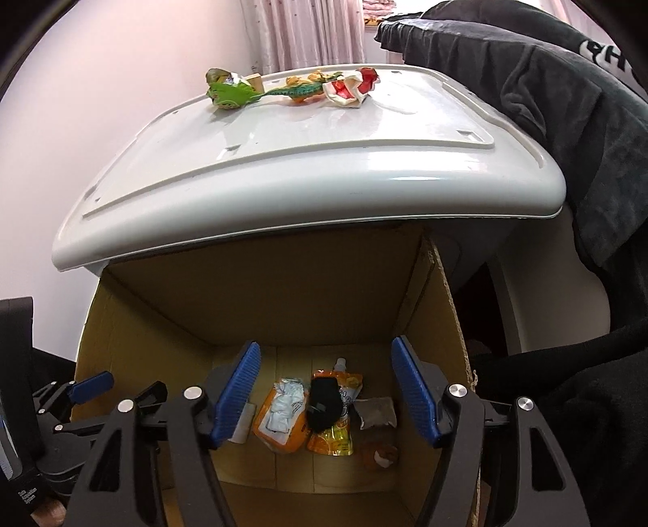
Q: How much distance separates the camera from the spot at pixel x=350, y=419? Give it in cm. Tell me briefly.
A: The distance from the camera to the spot at pixel x=350, y=419 is 34.8 cm.
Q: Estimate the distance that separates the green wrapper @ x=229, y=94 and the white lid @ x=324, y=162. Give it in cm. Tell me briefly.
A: From the green wrapper @ x=229, y=94 to the white lid @ x=324, y=162 it is 25.2 cm.
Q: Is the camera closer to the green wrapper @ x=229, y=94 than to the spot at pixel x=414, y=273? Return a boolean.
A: false
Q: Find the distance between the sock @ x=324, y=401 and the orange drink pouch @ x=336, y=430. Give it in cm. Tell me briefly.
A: From the sock @ x=324, y=401 to the orange drink pouch @ x=336, y=430 it is 5.1 cm.
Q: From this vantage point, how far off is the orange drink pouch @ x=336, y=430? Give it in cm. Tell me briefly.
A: The orange drink pouch @ x=336, y=430 is at a depth of 33.4 cm.
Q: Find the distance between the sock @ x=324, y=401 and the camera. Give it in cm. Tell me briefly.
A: Along the camera's viewing axis, the sock @ x=324, y=401 is 34.6 cm out.
